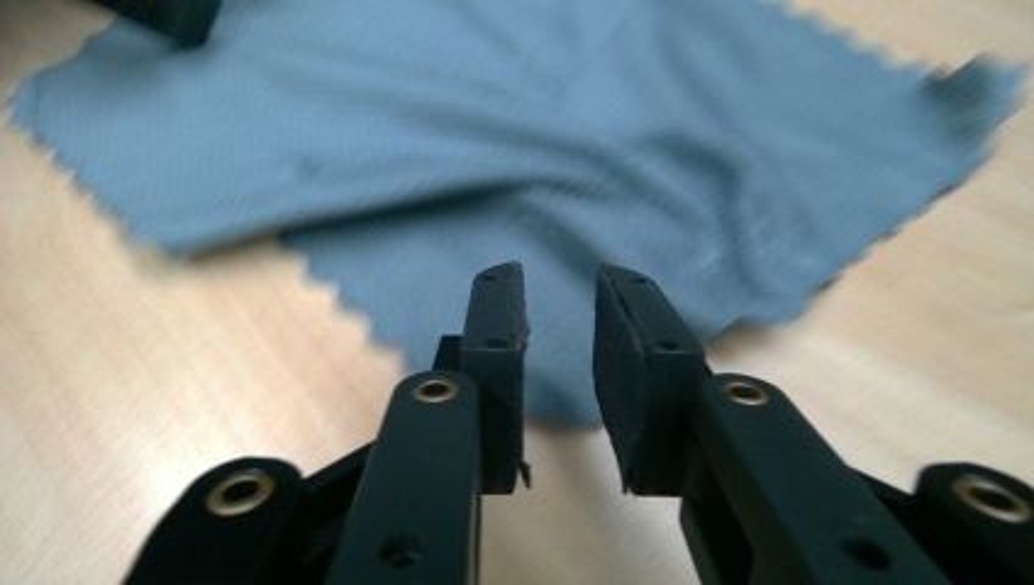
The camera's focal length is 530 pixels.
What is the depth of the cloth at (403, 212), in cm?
15.6
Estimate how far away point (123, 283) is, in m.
0.142
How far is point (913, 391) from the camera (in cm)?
13.0
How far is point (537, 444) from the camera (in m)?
0.122
